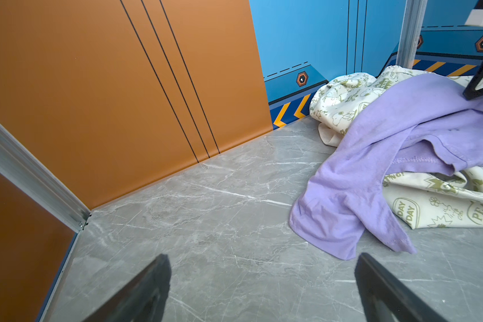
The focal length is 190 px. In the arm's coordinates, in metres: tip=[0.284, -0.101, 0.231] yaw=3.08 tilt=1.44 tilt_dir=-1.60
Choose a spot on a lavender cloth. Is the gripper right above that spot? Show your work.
Lavender cloth: at (423, 130)
Where the gripper would land: below the picture
Gap right in the picture ≈ 0.252 m
Gap up in the picture ≈ 0.232 m
Picture right, in the arm's axes = (cos(yaw), sin(yaw)) = (cos(3.08), sin(3.08)) = (-0.998, 0.062)
Picture up, in the arm's axes = (-sin(yaw), cos(yaw)) = (-0.062, -0.998)
Move = gap right * picture right + gap up * picture up = 0.252 * (-0.998, 0.062) + 0.232 * (-0.062, -0.998) = (-0.266, -0.216) m
Target = tip + move = (0.284, -0.101) + (-0.266, -0.216) = (0.018, -0.317) m
Length of the move = sqrt((-0.266)^2 + (-0.216)^2) = 0.343 m
Lined up (within 0.02 m)? 0.343 >= 0.02, so no
